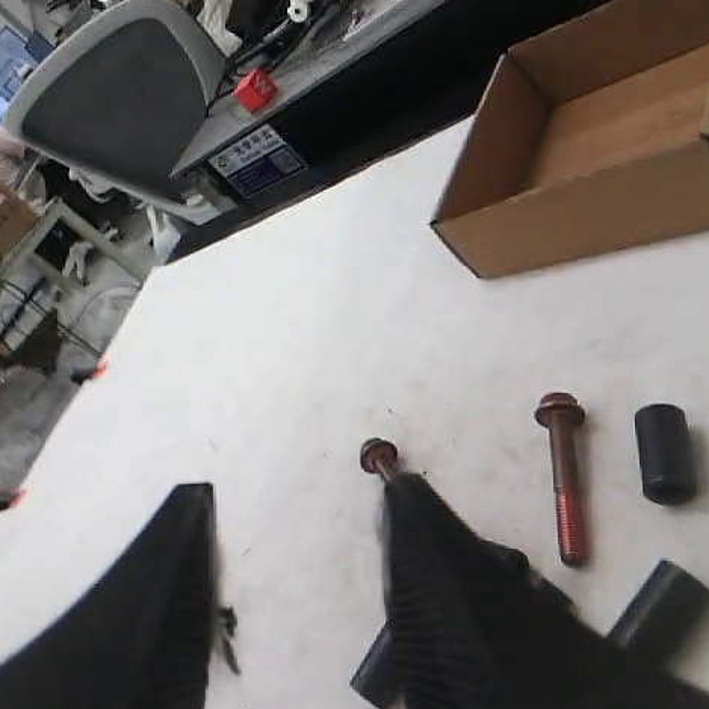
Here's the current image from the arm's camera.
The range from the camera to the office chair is 116.7 centimetres.
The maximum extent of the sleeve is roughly 4.0 centimetres.
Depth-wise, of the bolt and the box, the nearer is the bolt.
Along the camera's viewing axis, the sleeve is 28.1 centimetres out.
